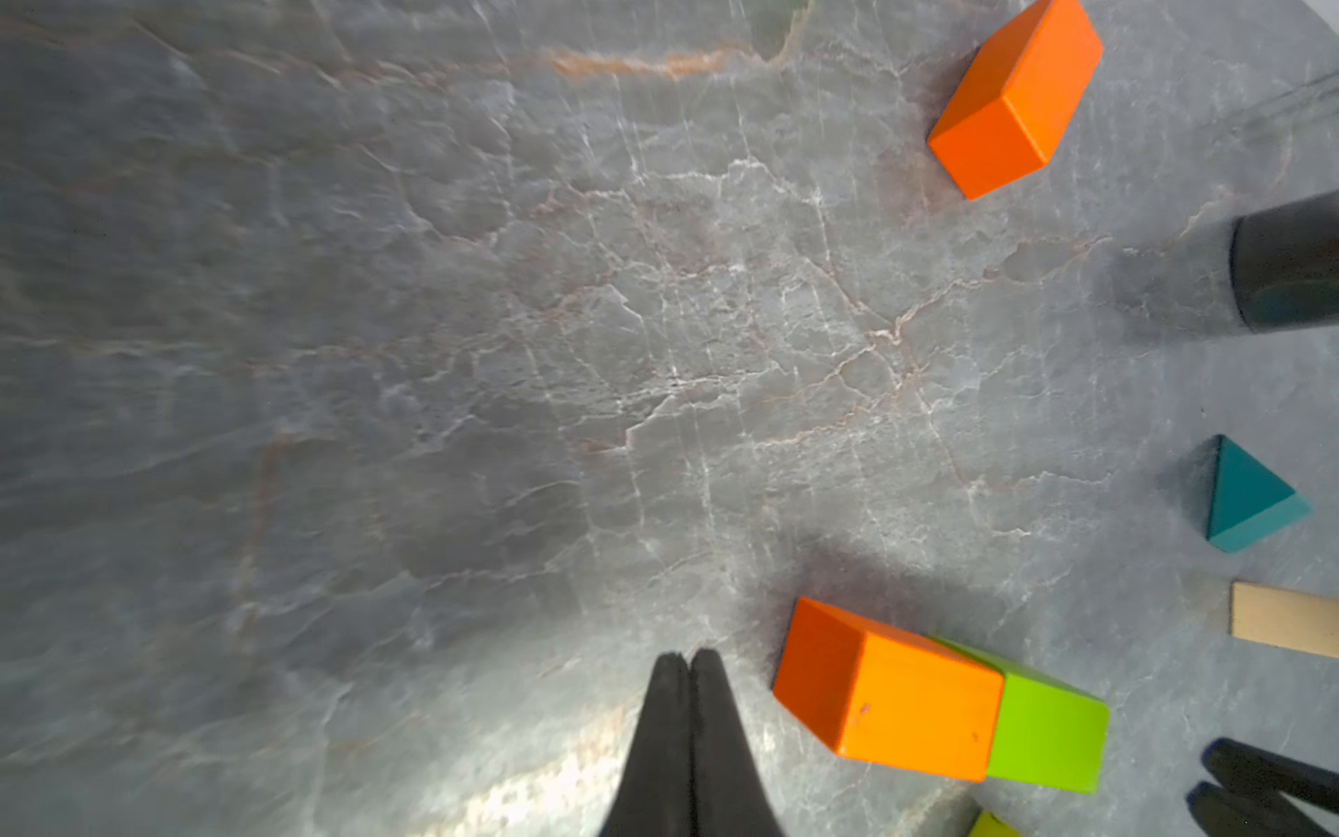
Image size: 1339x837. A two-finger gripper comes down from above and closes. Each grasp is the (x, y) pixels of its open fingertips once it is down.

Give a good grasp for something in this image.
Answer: [[909, 773], [945, 605]]

